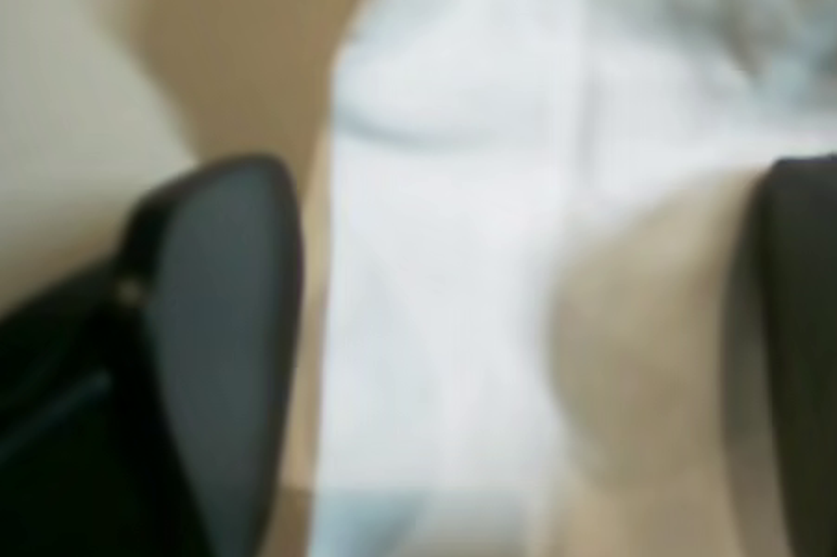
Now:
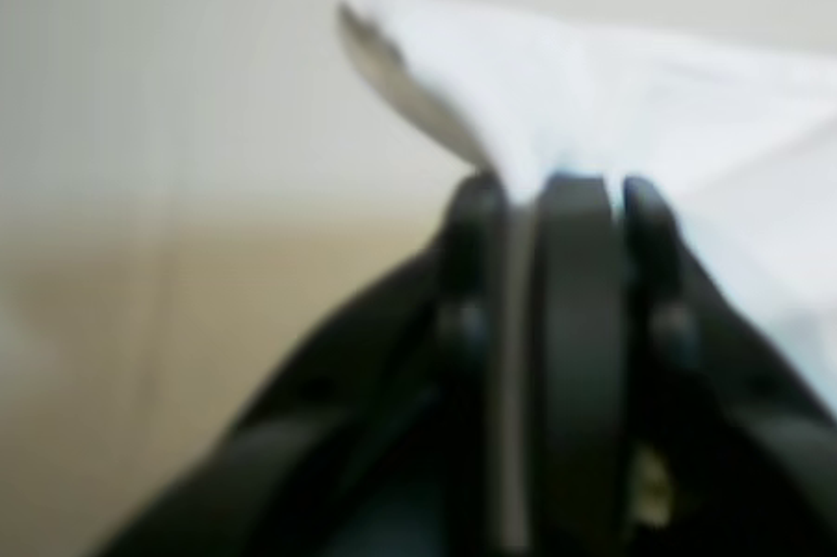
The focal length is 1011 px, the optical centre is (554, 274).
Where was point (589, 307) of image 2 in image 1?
moved
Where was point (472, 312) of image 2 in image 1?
on the gripper
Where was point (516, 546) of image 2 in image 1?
on the gripper
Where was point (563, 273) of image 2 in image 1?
on the gripper
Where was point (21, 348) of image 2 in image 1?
out of view
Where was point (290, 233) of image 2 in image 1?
out of view
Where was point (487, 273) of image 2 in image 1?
on the gripper
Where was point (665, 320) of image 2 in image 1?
on the gripper
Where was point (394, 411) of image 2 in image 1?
on the gripper
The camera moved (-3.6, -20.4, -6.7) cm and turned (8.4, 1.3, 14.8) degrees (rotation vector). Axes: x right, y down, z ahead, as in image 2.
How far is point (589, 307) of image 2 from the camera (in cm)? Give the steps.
Match in image 1: it moved, so can't triangulate
Depth ≈ 10.0 cm
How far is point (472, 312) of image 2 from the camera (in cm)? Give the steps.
Match in image 1: it moves with the camera, so can't triangulate
Depth ≈ 9.8 cm
